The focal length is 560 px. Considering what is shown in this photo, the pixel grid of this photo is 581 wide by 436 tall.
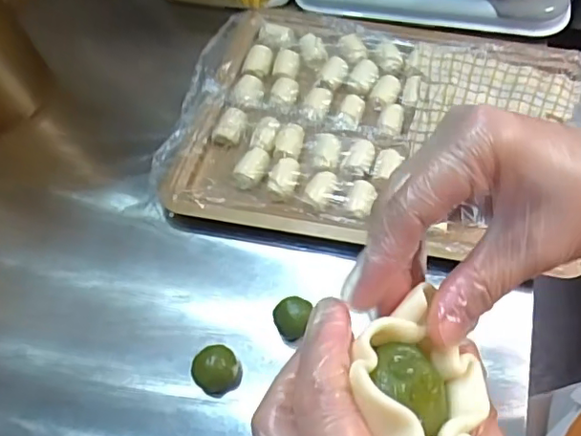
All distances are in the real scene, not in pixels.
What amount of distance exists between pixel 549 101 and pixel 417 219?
550 millimetres

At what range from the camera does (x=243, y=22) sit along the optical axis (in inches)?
32.20

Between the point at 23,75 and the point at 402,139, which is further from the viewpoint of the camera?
the point at 23,75

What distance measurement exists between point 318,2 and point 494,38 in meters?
0.266

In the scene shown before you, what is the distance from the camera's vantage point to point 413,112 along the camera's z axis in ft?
2.203

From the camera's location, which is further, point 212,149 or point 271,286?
point 271,286

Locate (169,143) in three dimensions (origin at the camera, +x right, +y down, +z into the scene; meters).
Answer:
(-0.138, -0.089, 0.706)

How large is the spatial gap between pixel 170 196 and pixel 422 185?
49.9 cm

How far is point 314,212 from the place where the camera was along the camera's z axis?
0.626 metres

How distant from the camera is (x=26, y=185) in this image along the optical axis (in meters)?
0.878

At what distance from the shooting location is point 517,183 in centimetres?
18.0

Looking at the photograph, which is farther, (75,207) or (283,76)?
(75,207)

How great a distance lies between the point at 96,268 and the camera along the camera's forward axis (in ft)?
3.312

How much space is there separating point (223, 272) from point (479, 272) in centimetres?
91.4

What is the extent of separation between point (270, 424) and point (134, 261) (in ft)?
2.894

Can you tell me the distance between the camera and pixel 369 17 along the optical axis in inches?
31.41

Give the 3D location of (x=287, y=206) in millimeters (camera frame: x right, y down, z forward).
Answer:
(0, -14, 636)

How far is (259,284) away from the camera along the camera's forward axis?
1080mm

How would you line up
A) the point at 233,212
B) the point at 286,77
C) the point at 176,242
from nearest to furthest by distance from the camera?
the point at 233,212 < the point at 286,77 < the point at 176,242

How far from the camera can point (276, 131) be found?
68.2cm

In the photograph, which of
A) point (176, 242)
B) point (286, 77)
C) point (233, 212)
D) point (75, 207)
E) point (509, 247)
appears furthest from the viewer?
point (176, 242)

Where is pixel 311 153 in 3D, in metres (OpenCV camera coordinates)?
(0.028, -0.077, 0.672)

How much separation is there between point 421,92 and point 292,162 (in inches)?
7.36
